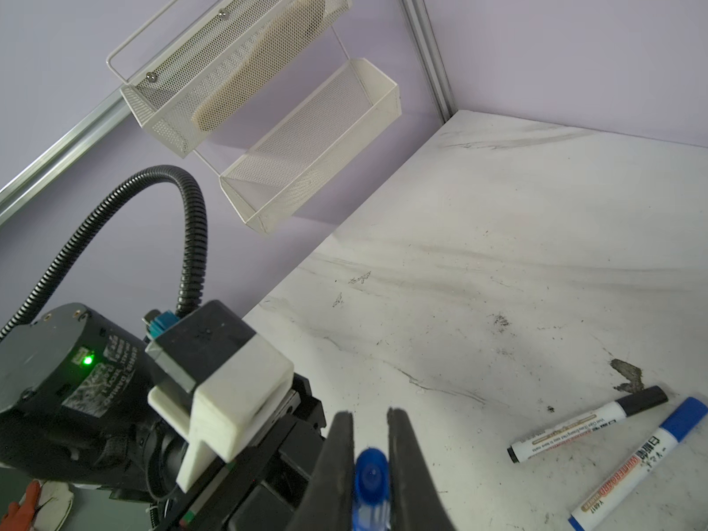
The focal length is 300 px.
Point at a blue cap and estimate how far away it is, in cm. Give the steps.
Position in the image: (693, 410)
Edge pixels: (670, 433), (700, 401)
Span in pixels = sqrt((700 - 670)**2 + (433 - 401)**2) = 44 px
Real span ~ 3.5 cm
Distance = focal length * real span / span in pixels = 300 * 3.5 / 44 = 23.9 cm
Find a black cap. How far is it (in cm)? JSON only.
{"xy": [648, 397], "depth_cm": 25.3}
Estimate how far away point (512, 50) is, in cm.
48.5
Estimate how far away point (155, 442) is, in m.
0.17
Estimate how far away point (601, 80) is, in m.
0.40
